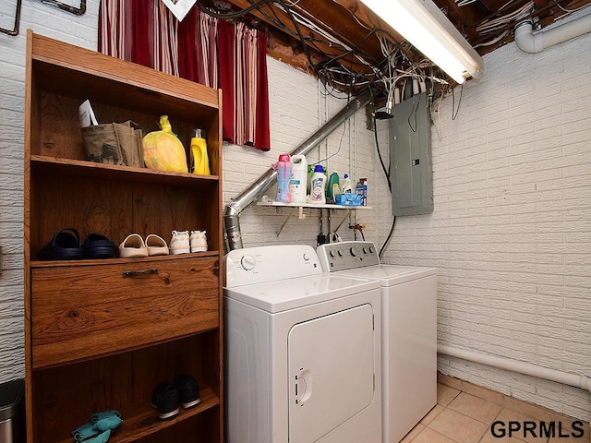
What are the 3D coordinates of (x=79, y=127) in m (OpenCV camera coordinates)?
(-1.01, -0.44, 1.31)

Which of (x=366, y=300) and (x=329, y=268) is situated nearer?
(x=366, y=300)

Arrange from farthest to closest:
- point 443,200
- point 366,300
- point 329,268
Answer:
point 443,200
point 329,268
point 366,300

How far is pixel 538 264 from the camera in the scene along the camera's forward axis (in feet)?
6.18

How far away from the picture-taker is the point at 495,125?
2.09 meters

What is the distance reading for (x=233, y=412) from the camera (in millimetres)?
1363

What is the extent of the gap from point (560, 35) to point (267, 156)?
199 centimetres

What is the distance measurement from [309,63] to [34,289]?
221cm

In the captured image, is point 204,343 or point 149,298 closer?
point 149,298

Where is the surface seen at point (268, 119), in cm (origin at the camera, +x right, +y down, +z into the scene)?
(-19, -72, 197)

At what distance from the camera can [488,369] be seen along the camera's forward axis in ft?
6.91

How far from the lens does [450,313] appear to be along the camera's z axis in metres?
2.29

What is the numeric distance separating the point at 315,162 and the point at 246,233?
87cm

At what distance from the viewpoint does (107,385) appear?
1.34m

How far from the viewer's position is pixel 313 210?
7.75ft

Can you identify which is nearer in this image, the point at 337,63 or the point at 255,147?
the point at 255,147

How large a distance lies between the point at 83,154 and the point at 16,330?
2.69 ft

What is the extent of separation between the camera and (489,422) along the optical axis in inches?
72.0

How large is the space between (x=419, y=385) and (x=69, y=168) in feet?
7.36

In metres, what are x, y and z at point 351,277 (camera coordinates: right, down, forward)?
(0.34, 0.34, 1.70)

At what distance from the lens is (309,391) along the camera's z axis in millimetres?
1223

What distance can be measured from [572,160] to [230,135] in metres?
2.16

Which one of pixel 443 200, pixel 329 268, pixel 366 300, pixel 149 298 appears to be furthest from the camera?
pixel 443 200
